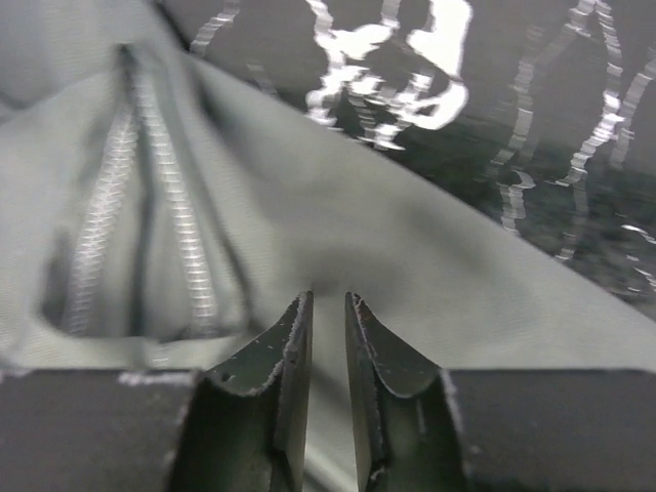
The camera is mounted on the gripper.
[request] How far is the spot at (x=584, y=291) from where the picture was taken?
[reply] Depth: 5.4 inches.
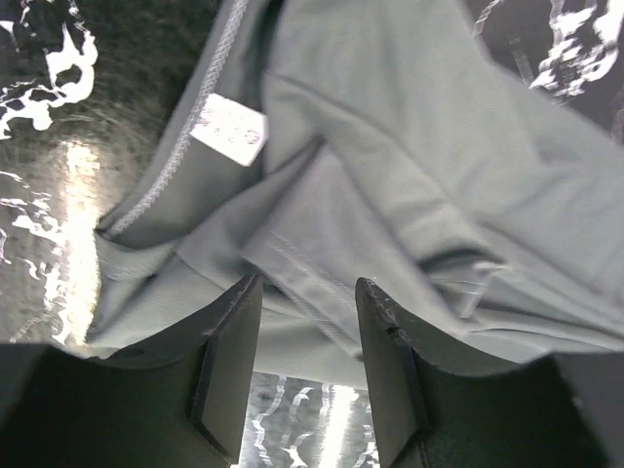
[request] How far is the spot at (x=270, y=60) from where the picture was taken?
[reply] Depth: 6.7 inches.
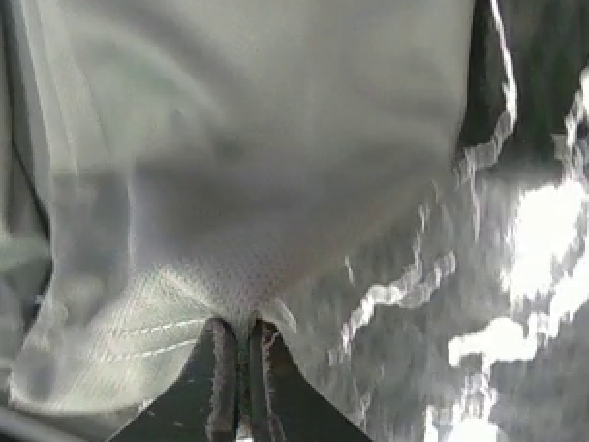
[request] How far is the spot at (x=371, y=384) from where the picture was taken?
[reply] Depth: 8.7 inches.
